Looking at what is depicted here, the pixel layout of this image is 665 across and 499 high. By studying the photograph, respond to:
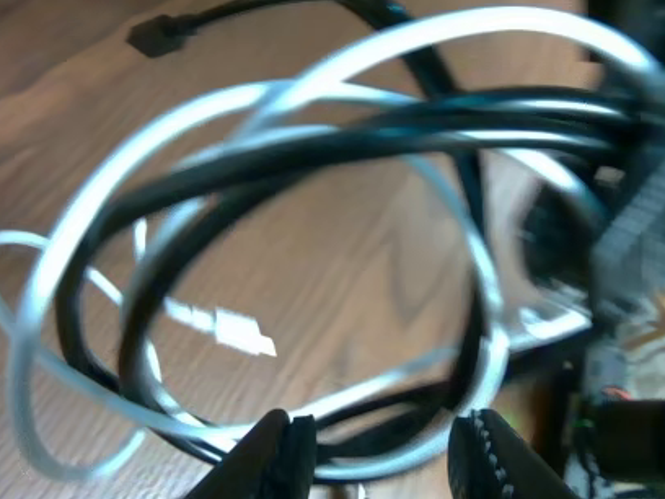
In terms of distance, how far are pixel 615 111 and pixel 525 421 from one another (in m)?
0.381

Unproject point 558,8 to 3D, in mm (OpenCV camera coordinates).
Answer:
(276, -295, 622)

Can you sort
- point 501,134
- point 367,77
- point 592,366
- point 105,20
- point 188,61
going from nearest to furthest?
point 501,134
point 105,20
point 188,61
point 367,77
point 592,366

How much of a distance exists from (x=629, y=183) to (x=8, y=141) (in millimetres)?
240

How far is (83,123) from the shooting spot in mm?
252

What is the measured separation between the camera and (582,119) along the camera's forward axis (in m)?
0.075

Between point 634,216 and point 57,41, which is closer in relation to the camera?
point 634,216

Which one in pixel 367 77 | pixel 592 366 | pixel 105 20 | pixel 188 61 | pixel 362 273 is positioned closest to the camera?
pixel 105 20

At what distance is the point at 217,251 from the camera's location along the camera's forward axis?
0.278 metres

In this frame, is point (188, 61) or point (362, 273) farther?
point (362, 273)

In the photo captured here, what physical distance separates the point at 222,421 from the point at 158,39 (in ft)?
0.645

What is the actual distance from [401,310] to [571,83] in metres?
0.418

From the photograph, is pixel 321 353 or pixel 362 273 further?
pixel 362 273

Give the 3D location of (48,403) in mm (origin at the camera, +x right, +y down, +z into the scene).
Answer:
(-111, 61, 219)

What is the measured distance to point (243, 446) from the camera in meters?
0.078

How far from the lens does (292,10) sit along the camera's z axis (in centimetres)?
34.8

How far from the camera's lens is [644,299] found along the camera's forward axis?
8.0cm

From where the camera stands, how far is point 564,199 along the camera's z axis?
77 mm

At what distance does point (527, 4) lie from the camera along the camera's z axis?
1.877 ft

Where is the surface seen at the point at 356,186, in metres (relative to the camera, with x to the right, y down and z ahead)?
(0.016, -0.041, 0.348)

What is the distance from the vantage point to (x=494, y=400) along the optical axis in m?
0.387

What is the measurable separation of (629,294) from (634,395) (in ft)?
1.415
